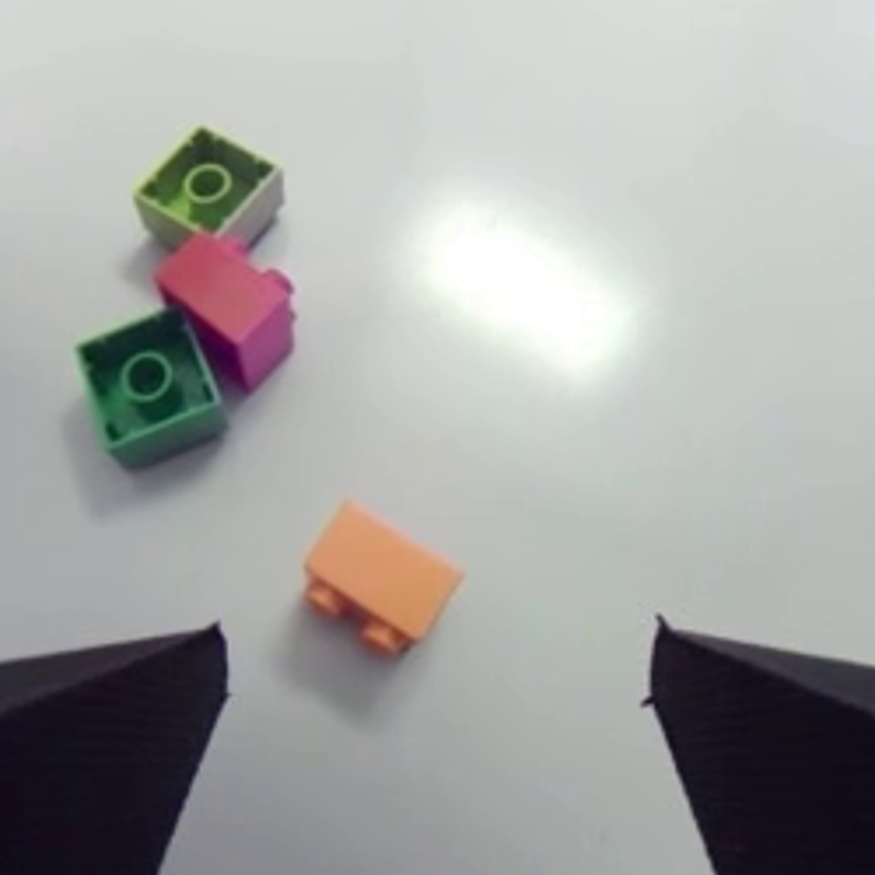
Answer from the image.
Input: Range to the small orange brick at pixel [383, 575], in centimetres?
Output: 17.5
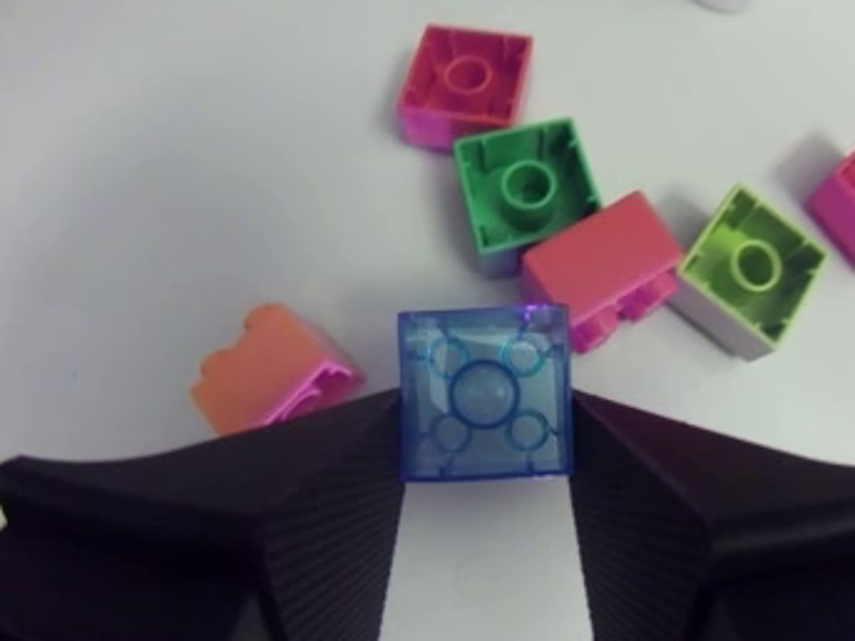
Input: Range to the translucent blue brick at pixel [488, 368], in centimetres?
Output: 9.8
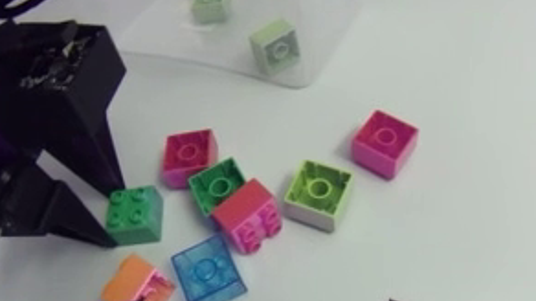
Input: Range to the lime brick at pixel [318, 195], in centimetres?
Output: 24.8
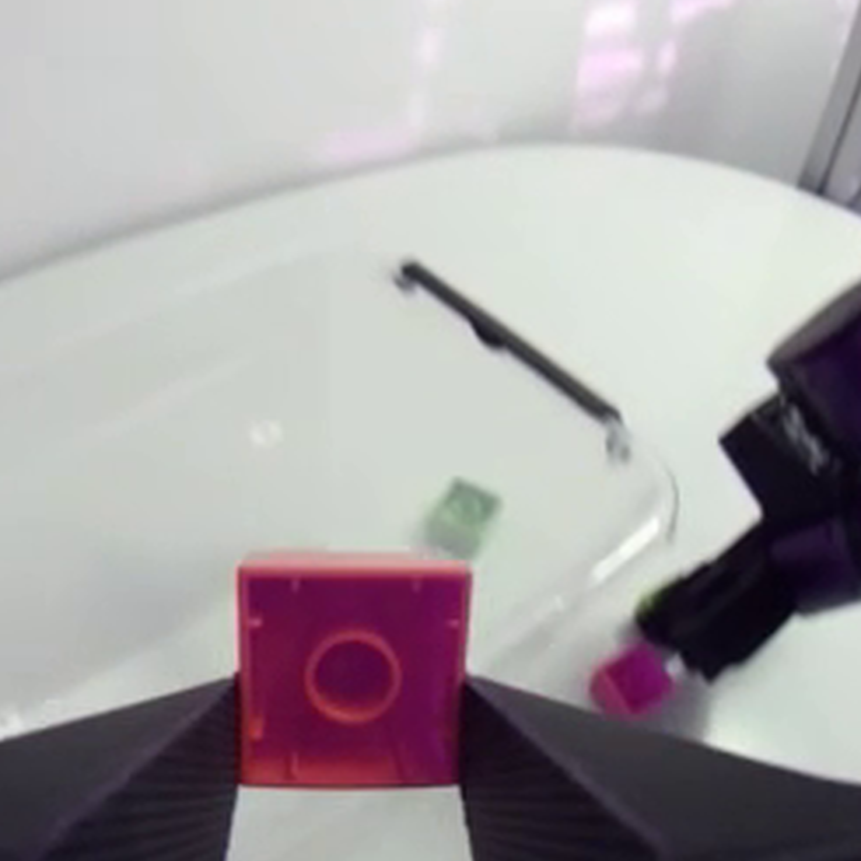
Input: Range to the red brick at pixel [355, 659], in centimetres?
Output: 10.3
